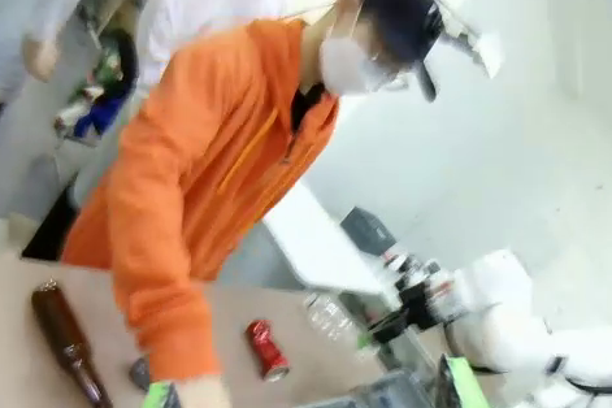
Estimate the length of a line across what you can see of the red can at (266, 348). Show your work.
Real size ≈ 12.8 cm
Edge pixels: (256, 320), (278, 378)
Size in pixels = √((278 − 256)² + (378 − 320)²) = 62 px
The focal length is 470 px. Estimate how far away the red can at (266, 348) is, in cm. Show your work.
Depth = focal length × real size ÷ size in pixels = 470 × 12.8 ÷ 62 = 97.0 cm
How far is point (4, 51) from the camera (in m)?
0.717
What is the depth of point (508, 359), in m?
0.752
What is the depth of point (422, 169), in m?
3.097
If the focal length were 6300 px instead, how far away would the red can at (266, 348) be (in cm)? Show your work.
Depth = focal length × real size ÷ size in pixels = 6300 × 12.8 ÷ 62 = 1300.6 cm
